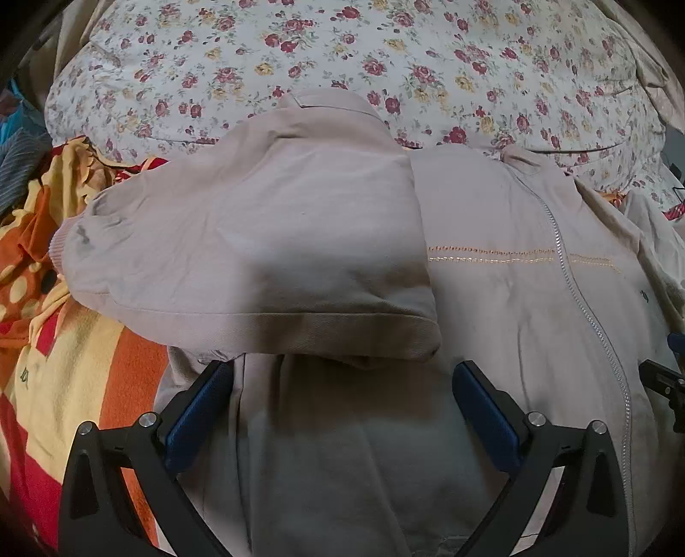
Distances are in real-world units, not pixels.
Point (519, 269) and point (435, 443) sit about twelve centimetres from each other.
Looking through the camera, point (481, 281) is about thirteen centimetres away.
The camera is separated from point (436, 347) by eight centimetres.
Measured from the camera, point (227, 411) is nine centimetres away.
The depth of point (519, 269) is fourteen centimetres.
From the viewpoint of this photo, point (325, 330) is eight centimetres away.
Measured in 3D, the distance from point (325, 330) to point (481, 281) is ten centimetres.
The z-distance from the camera to point (435, 443) is eight centimetres.
